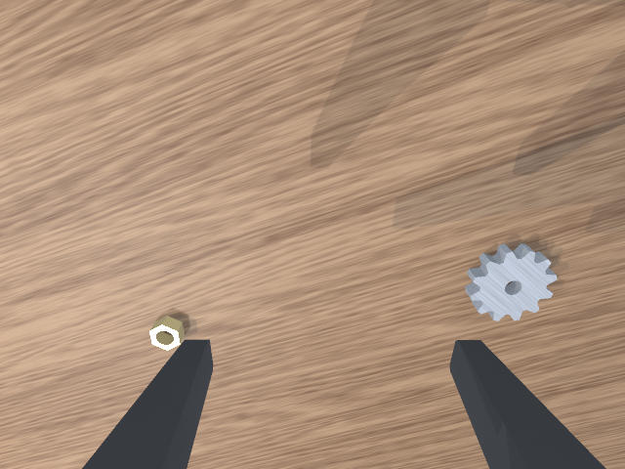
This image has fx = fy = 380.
Q: Please determine how far apart the gear seen at (x=517, y=291) and the point at (x=47, y=178) are. (in cm)
A: My estimate is 24.5 centimetres.
Q: Does the point at (x=93, y=221) fall at a range of less than 9 centimetres from the camera?
A: no
Q: Which is nearer to us in this shot, the gear seen at (x=517, y=291) or the point at (x=17, y=7)?
A: The point at (x=17, y=7) is in front.
Q: Is the point at (x=77, y=300) or is the point at (x=47, y=178) the farther one from the camera?
A: The point at (x=77, y=300) is the farther one.
Q: Along the optical axis, what's the offset from the point at (x=73, y=185) to the nut seen at (x=164, y=337)? (in cm)
A: Roughly 3.5 centimetres farther from the camera.
Q: How far does the camera sit from the point at (x=85, y=311)? (in cm)
A: The point at (x=85, y=311) sits about 21.8 centimetres away.
Q: For this image, determine the depth of the point at (x=280, y=357). (in cm)
A: Its depth is about 23.1 centimetres.
